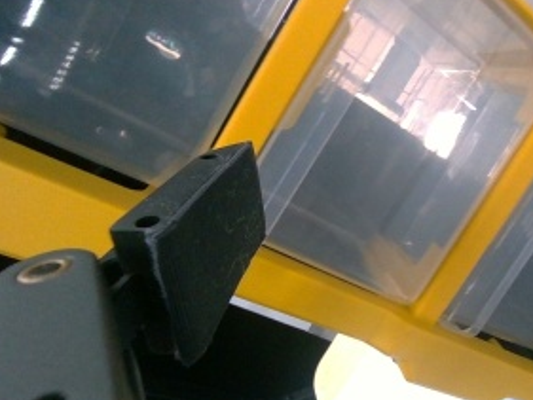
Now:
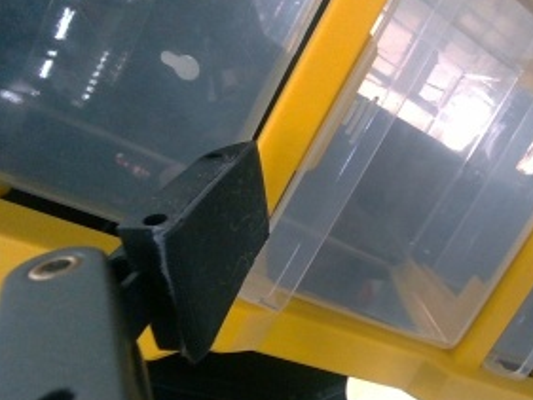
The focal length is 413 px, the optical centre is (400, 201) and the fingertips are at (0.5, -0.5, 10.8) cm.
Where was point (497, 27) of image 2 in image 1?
[466, 26]
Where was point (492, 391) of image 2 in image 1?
[445, 343]
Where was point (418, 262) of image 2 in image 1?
[381, 233]
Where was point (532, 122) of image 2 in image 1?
[487, 106]
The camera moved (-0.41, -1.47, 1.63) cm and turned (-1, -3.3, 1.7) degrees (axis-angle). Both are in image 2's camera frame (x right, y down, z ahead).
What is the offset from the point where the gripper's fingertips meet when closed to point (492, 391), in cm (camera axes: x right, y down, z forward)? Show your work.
In image 1: (445, 343)
Lens distortion: small
Corrected for the turn = (445, 343) rotated by (1, 3.3, -1.7) degrees = (473, 334)
Shift in y = 334 − 391 = -57 px
Pixels from centre = 334 − 201 = 133 px
Depth = (focal length × move down − pixels from centre × move ahead) ÷ shift = (413 × (-1.47) − 133 × 1.63) ÷ (-57) = (-607.11 − 216.79) ÷ (-57) = -823.9 ÷ (-57) = 14.5 cm
Right of the camera = (x − centre x) × depth ÷ focal length = (492 − 400) × 14.5 ÷ 413 = 3.2 cm
Down from the camera = (y − centre y) × depth ÷ focal length = (391 − 201) × 14.5 ÷ 413 = 6.7 cm
Offset = (right, down, depth) − fingertips = (3.2, 6.7, 14.5) − (0.5, -0.5, 10.8) = (2.7, 7.2, 3.7) cm
Would the fingertips close on that exact spot? no
